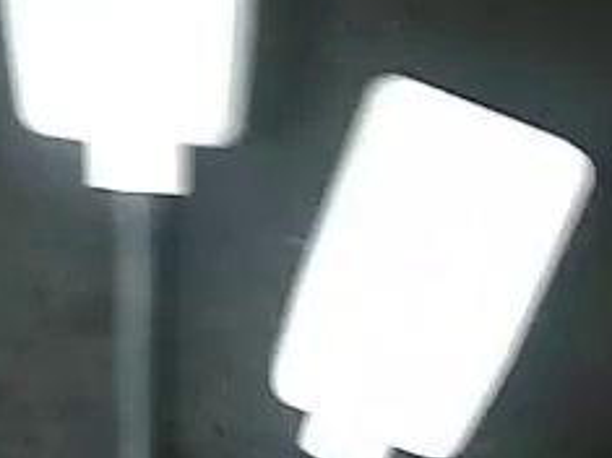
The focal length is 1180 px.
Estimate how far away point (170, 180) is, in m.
0.171
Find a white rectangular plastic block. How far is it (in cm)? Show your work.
Pixel: (425, 303)
Edges: (311, 247), (524, 330)
Apparent span = √((524 − 311)² + (330 − 247)²) = 229 px
Actual span ≈ 3.2 cm
Distance from the camera = focal length × actual span ÷ apparent span = 1180 × 3.2 ÷ 229 = 16.5 cm
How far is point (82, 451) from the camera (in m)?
0.191
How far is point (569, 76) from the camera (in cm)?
17.7
